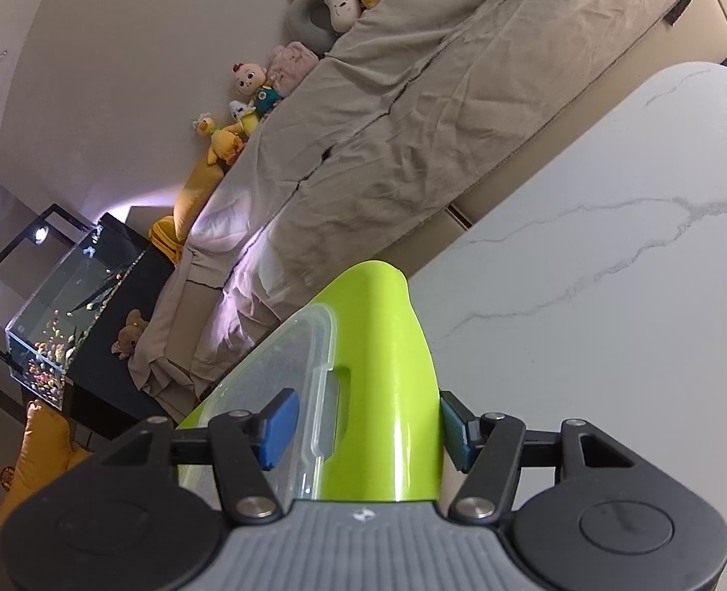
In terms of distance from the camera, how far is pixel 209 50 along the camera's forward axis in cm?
121.7

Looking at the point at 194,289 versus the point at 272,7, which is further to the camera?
the point at 194,289

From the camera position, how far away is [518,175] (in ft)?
2.46

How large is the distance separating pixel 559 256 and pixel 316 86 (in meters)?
1.18

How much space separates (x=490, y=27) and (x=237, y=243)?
4.153ft

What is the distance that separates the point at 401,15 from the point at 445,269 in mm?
1055

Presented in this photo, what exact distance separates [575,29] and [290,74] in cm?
104.8

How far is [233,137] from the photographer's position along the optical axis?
4.565 feet

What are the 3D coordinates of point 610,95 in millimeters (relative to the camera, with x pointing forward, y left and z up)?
(597, -533, 442)

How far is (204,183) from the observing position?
4.798 feet

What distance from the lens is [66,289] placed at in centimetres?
134.7

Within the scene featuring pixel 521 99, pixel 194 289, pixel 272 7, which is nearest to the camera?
pixel 521 99

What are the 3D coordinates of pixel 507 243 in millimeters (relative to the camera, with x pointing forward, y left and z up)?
(380, -154, 57)

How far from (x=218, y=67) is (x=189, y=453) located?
164.9 centimetres

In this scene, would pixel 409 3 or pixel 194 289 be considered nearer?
pixel 409 3

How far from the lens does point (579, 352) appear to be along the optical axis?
24.5 cm

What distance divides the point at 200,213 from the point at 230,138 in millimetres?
356

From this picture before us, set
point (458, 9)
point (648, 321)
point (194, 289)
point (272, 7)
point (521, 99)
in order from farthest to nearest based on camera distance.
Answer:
point (194, 289) > point (272, 7) > point (458, 9) > point (521, 99) > point (648, 321)

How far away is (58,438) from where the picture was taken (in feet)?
3.16

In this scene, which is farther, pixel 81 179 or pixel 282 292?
pixel 81 179

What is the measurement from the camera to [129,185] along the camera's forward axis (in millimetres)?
1578

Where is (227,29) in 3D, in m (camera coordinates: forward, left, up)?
(1.166, 0.550, 1.092)

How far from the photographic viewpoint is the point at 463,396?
0.32 metres
